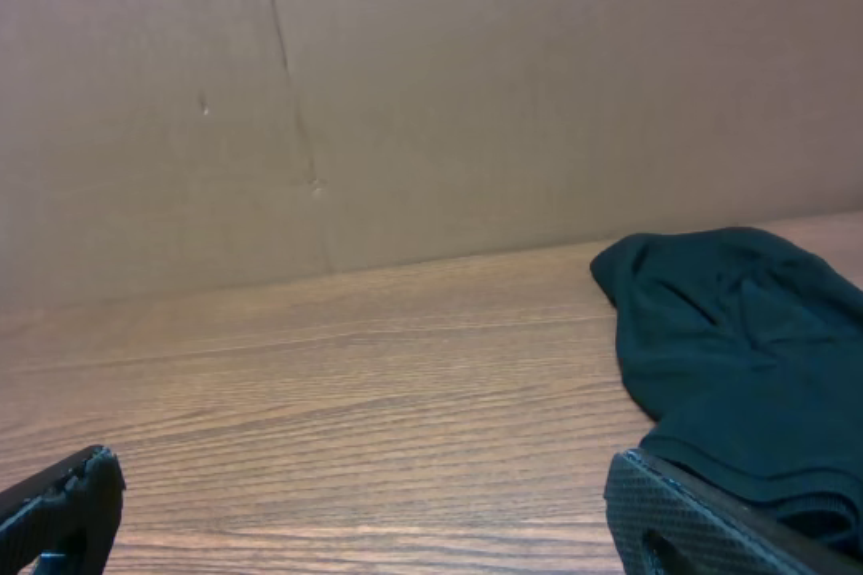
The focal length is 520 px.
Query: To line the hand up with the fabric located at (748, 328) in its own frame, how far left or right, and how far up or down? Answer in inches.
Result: 11.0 right, then 4.4 down
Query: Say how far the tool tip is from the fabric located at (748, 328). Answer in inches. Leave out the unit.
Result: 15.6
